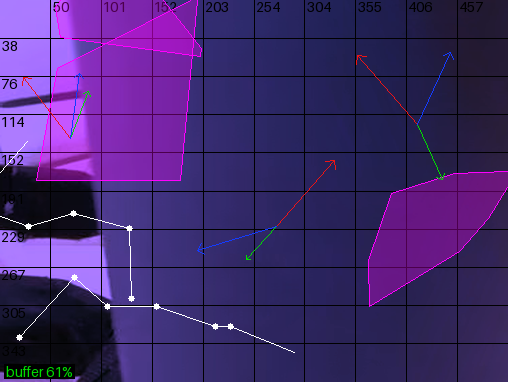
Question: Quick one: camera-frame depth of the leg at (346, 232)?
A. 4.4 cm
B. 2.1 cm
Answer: A

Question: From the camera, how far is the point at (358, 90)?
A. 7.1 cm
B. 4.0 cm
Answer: B

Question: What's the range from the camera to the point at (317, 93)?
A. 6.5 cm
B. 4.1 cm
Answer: B

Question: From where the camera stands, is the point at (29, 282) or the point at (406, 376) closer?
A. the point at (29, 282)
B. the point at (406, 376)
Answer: B

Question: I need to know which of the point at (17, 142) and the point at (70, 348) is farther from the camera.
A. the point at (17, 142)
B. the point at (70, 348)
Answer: A

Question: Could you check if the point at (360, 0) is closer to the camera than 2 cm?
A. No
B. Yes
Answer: A

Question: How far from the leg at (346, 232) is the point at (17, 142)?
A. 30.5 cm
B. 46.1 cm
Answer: A

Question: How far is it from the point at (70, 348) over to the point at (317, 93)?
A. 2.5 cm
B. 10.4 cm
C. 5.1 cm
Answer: B

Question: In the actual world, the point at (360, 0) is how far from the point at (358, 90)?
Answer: 0.6 cm

